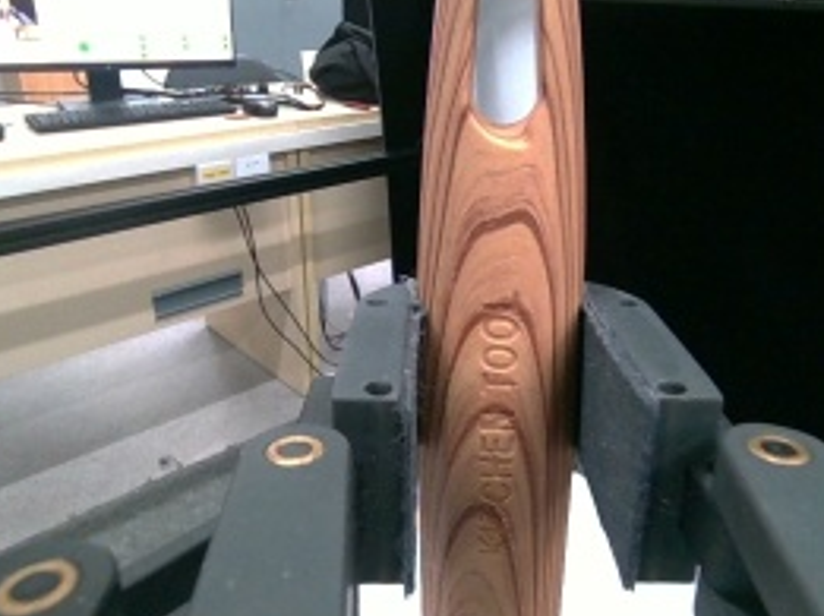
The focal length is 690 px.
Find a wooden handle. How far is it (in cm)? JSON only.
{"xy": [503, 172], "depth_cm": 9.5}
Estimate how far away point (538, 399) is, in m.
0.10
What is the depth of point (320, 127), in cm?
158.5
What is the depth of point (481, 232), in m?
0.10
